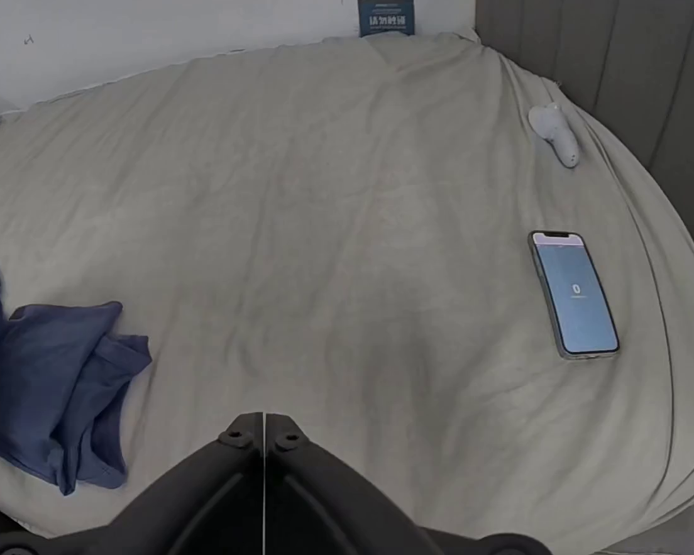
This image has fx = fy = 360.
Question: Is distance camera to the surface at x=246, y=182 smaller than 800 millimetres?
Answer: Yes.

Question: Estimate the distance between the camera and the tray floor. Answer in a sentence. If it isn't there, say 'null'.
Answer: null

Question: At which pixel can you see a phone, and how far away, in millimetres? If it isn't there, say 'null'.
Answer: x=574, y=299, 313 millimetres

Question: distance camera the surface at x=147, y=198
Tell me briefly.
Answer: Estimated at 419 millimetres.

